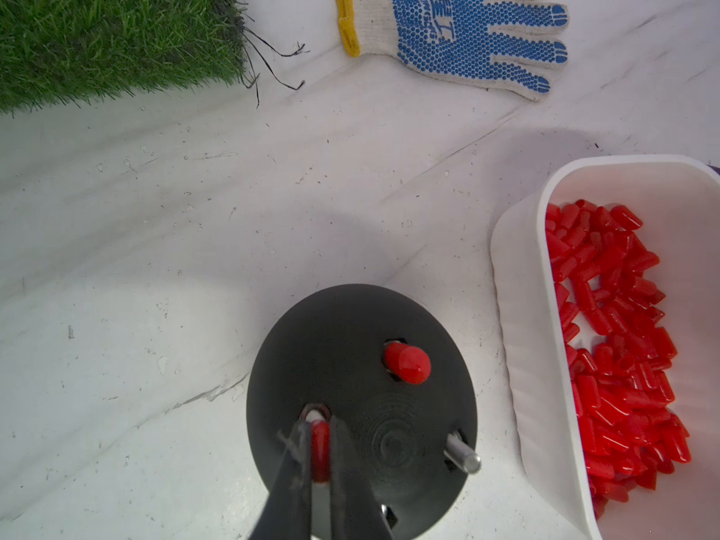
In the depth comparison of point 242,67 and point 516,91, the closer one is point 242,67.
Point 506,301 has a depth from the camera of 248 mm.
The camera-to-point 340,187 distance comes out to 244 mm.
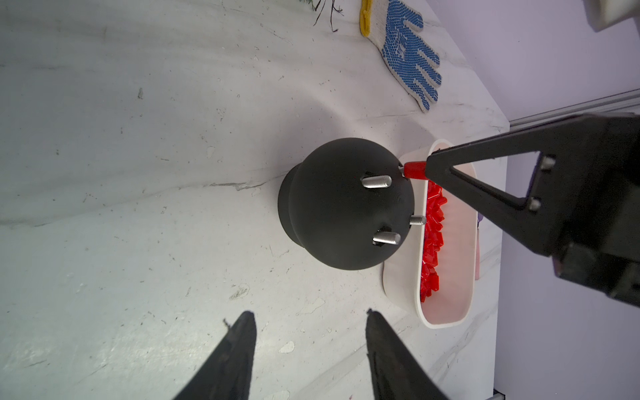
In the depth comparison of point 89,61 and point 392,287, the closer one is point 89,61.
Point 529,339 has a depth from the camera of 575 mm.
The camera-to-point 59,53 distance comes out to 157 mm.
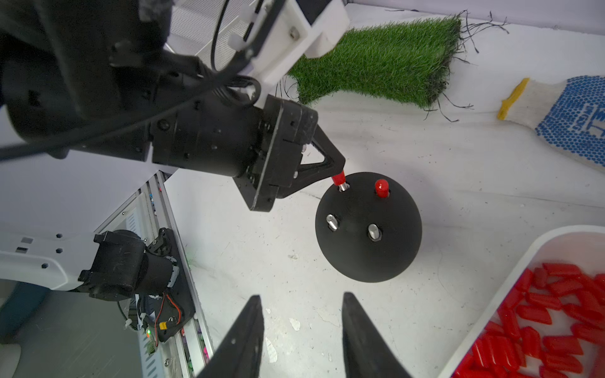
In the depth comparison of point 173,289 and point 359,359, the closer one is point 359,359.
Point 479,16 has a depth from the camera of 417 mm.
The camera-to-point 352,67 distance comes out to 397 mm.
